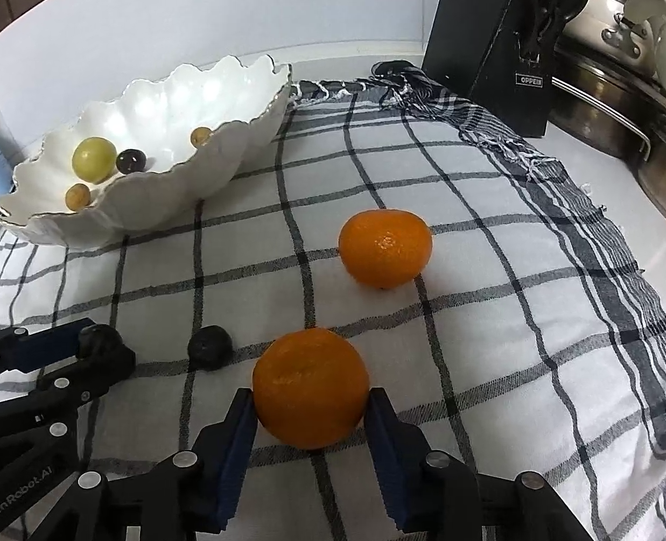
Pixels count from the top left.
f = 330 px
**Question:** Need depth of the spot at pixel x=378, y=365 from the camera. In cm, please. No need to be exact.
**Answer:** 15 cm

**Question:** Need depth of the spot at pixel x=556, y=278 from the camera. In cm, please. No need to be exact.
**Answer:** 18 cm

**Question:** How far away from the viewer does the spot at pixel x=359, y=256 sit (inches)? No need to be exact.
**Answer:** 6 in

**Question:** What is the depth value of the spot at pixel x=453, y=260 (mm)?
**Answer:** 187 mm

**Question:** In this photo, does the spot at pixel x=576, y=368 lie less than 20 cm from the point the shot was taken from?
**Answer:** yes

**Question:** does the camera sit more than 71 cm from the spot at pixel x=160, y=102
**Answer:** no

